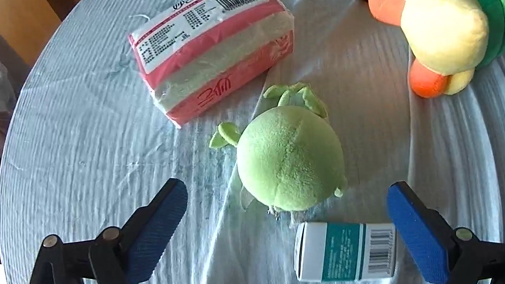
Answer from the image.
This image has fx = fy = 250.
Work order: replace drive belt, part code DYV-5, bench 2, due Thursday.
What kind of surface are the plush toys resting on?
A grey, wrinkled cloth

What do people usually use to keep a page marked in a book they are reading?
A bookmark

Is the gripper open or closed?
The gripper is open.

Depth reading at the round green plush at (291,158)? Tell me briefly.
About 13 cm.

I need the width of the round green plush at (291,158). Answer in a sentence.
I'd say 6 cm.

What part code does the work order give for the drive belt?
DYV-5

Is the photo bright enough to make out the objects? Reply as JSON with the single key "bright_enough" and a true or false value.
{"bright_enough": true}

